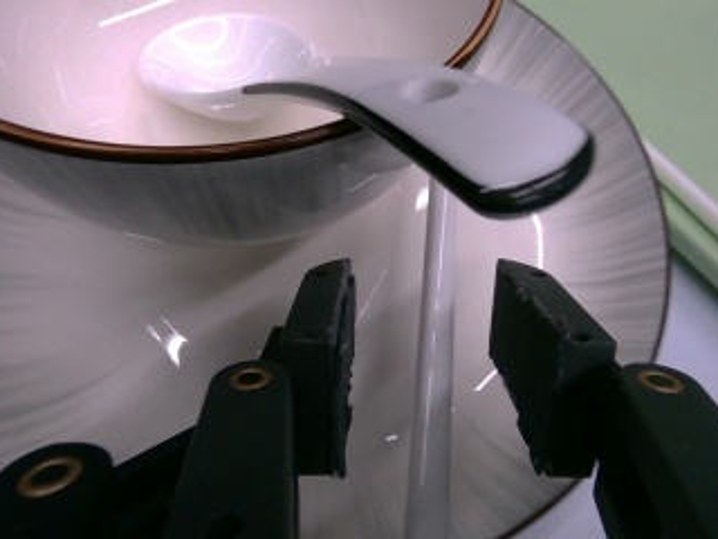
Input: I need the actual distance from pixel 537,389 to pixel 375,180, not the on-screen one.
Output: About 4.5 centimeters.
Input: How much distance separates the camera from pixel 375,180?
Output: About 9.0 centimeters.
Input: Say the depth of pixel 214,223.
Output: About 8.4 centimeters.
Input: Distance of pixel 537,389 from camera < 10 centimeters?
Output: Yep.
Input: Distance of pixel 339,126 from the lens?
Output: About 6.9 centimeters.
